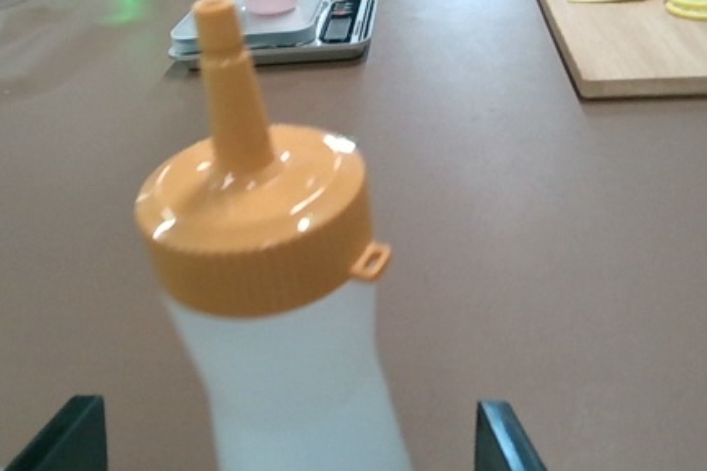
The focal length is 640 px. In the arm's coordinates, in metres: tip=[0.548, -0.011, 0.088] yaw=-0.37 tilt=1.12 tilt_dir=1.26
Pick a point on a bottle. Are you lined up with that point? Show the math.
Bottle: pixel (292, 442)
Spot straight below the gripper: (296, 412)
Gap right in the picture ~ -0.001 m
Gap up in the picture ~ -0.005 m
Picture right, in the arm's axes = (cos(yaw), sin(yaw)) = (cos(-0.37), sin(-0.37)) = (0.932, -0.362)
Picture up, in the arm's axes = (-sin(yaw), cos(yaw)) = (0.362, 0.932)
Move = gap right * picture right + gap up * picture up = -0.001 * (0.932, -0.362) + (-0.005) * (0.362, 0.932) = (-0.003, -0.004) m
New position = tip + move = (0.548, -0.011) + (-0.003, -0.004) = (0.545, -0.015) m
Length of the move = sqrt((-0.003)**2 + (-0.004)**2) = 0.005 m
Lined up (within 0.02 m)? 0.005 < 0.02, so yes
